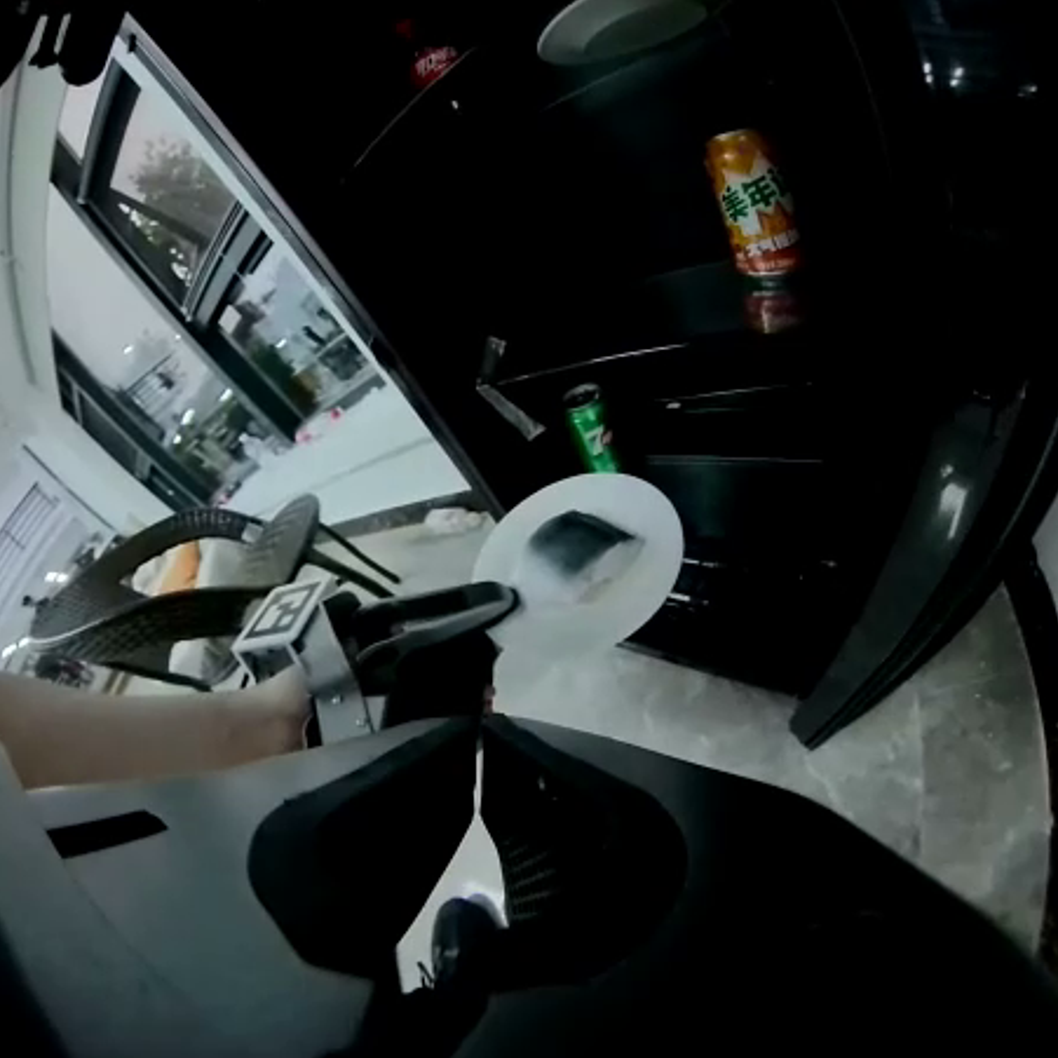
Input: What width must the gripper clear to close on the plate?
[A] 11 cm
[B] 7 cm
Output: A
